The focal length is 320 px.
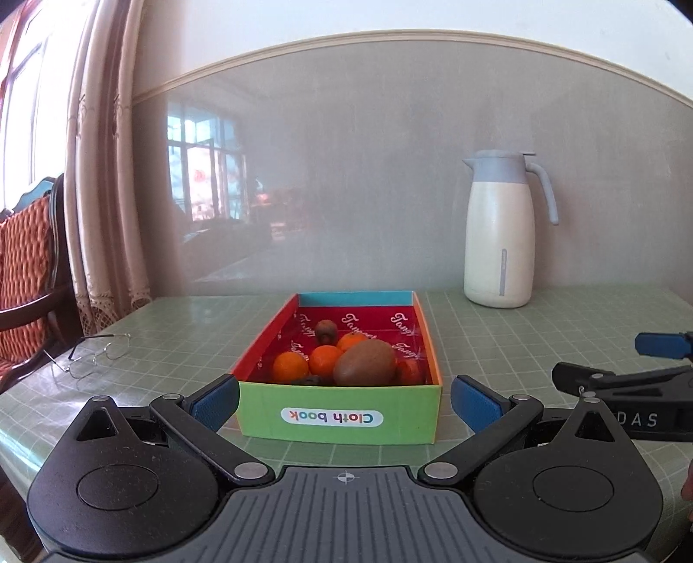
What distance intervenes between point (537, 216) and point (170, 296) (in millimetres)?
825

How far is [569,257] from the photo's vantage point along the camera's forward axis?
0.570 meters

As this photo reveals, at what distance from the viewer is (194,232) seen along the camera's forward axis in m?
0.686

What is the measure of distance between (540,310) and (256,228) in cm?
57.5

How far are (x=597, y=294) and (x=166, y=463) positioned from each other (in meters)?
0.720

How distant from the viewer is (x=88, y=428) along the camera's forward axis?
2.56 inches

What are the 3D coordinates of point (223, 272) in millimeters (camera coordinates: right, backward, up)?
(-282, -703, 61)

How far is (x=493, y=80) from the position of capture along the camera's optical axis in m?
0.492

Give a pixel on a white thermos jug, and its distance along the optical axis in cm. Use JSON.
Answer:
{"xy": [500, 230], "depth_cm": 46.6}

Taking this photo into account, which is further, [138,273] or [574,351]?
[138,273]

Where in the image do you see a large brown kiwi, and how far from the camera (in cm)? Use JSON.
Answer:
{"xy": [365, 363], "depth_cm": 28.0}

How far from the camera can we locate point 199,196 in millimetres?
658

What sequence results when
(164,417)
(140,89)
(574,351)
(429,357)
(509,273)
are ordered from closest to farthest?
1. (164,417)
2. (429,357)
3. (574,351)
4. (509,273)
5. (140,89)

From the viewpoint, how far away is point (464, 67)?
493mm

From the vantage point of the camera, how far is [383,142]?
57.2 centimetres

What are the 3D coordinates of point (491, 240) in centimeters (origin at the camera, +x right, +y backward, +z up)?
(23.2, -47.6, 9.4)

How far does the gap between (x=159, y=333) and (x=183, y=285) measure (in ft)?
0.948

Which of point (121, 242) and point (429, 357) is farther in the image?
point (121, 242)

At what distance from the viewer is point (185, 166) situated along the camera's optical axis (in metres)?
0.641

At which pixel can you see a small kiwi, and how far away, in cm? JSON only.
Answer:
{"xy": [326, 331], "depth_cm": 40.5}
